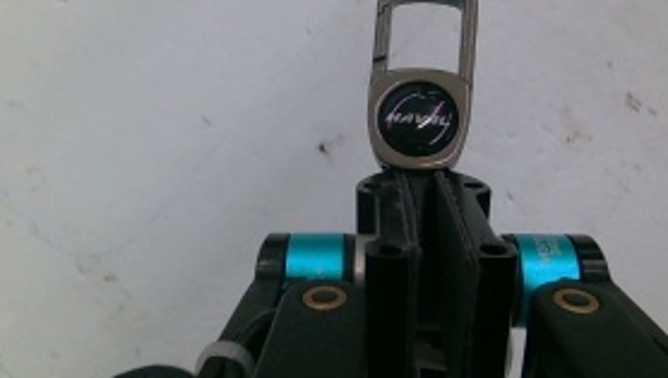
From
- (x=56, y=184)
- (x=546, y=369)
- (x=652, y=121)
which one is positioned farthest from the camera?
(x=56, y=184)

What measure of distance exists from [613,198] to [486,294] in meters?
0.181

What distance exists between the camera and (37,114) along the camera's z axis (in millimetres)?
262

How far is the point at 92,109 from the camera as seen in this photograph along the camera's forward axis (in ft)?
0.851

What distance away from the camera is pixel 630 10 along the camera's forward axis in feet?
0.791

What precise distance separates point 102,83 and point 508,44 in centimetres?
19.7

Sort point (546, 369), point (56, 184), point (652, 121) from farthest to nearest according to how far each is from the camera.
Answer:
1. point (56, 184)
2. point (652, 121)
3. point (546, 369)

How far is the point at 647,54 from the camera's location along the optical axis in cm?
23.7

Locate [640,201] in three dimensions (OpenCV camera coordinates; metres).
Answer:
(0.139, 0.005, 0.227)

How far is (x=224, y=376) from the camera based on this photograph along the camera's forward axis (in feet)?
0.216

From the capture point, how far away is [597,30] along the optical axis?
0.241m

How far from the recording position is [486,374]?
3.23 inches

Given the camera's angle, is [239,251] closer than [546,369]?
No

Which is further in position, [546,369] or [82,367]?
[82,367]

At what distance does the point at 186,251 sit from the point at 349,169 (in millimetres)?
84

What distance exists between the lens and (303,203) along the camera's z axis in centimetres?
24.2

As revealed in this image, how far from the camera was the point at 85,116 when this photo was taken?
0.259 metres

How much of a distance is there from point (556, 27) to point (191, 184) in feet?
0.619

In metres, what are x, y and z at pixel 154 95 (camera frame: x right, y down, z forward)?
(-0.086, -0.045, 0.257)

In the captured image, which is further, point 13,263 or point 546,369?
point 13,263

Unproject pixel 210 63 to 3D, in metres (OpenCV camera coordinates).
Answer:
(-0.059, -0.061, 0.257)

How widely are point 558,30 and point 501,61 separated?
32 millimetres

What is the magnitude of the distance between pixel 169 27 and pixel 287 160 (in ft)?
0.295
